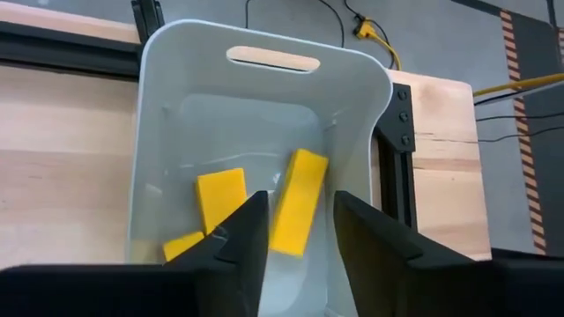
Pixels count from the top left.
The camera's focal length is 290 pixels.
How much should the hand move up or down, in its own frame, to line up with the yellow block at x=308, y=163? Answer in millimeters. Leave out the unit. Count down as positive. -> 23
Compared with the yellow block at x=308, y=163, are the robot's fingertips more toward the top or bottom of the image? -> bottom
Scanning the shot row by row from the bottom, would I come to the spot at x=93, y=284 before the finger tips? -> yes
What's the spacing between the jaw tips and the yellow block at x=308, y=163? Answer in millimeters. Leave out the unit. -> 106
